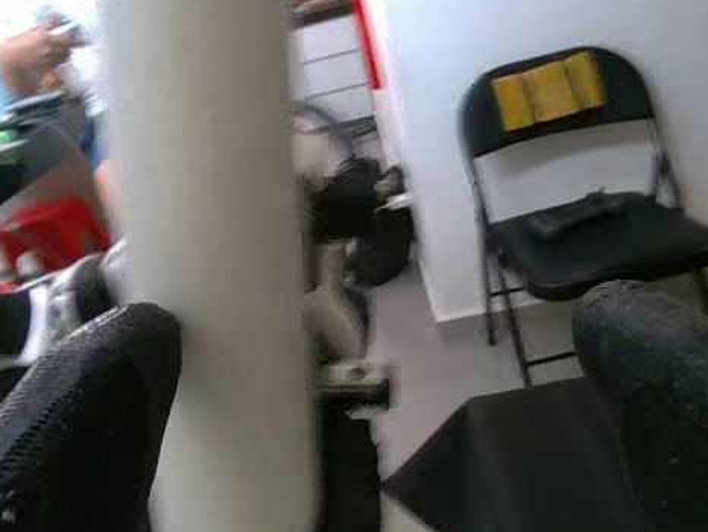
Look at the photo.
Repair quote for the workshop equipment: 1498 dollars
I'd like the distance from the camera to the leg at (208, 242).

9.5 cm.

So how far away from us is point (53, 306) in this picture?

34.4 cm.

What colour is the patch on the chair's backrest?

Yellow

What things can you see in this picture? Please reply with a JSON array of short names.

["pale upright post", "folding chair", "dark gripper fingers", "red object", "white wall", "grey floor", "person's hand"]

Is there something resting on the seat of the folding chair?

Yes, a dark object is resting on the seat.

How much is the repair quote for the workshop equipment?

The repair quote is 1498 dollars.

